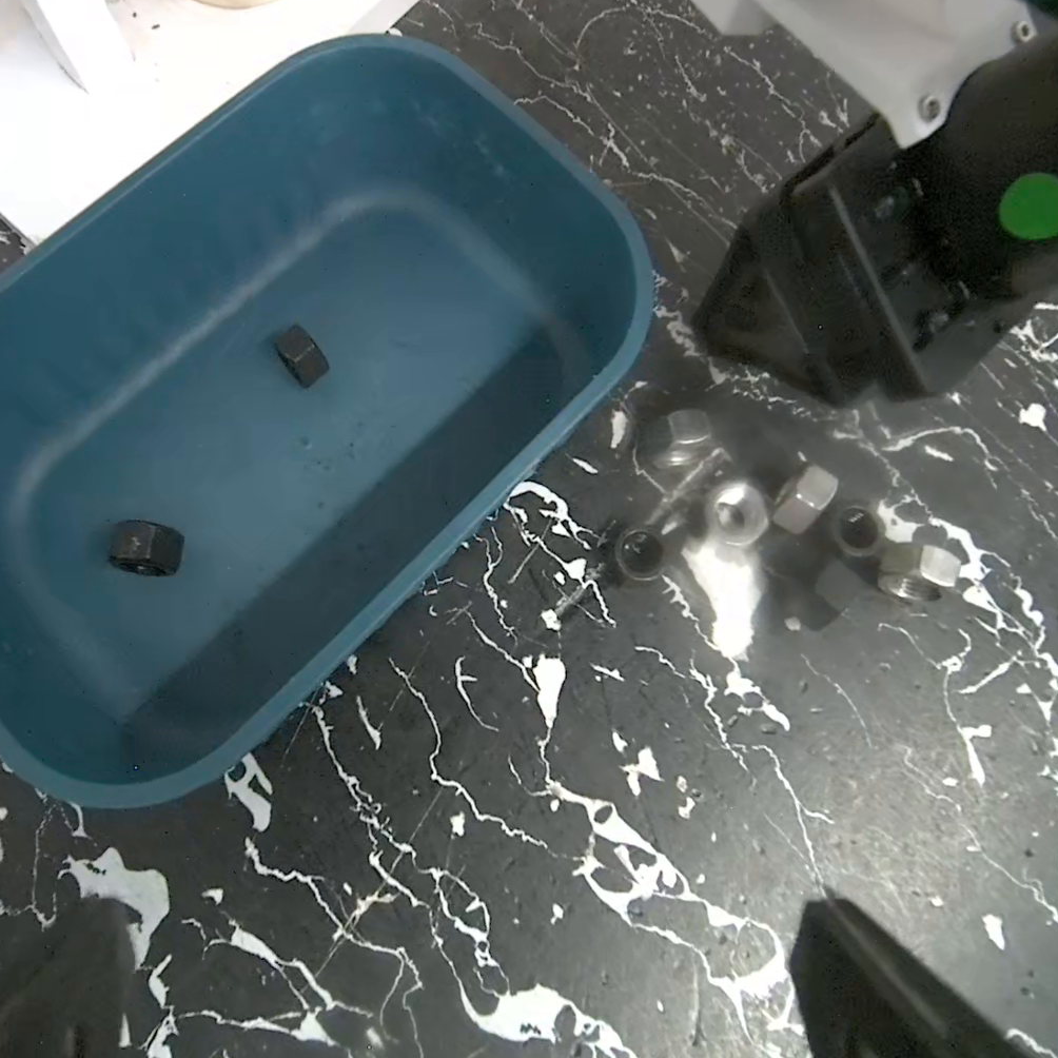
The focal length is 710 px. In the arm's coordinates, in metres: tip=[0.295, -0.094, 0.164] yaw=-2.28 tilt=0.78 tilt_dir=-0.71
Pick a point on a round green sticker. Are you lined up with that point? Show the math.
Round green sticker: at (1036, 208)
Going straight down, the gripper lands at: (469, 840)
Error right in the picture ≈ 0.143 m
Error up in the picture ≈ 0.147 m
Picture right, in the arm's axes = (cos(yaw), sin(yaw)) = (cos(-2.28), sin(-2.28)) = (-0.651, -0.759)
Picture up, in the arm's axes = (-sin(yaw), cos(yaw)) = (0.759, -0.651)
Move = error right × picture right + error up × picture up = 0.143 × (-0.651, -0.759) + 0.147 × (0.759, -0.651) = (0.018, -0.204) m
New position = tip + move = (0.295, -0.094) + (0.018, -0.204) = (0.313, -0.298) m
Distance to move = √(0.018² + (-0.204)²) = 0.205 m
Lined up (within 0.02 m)? 0.205 ≥ 0.02, so no
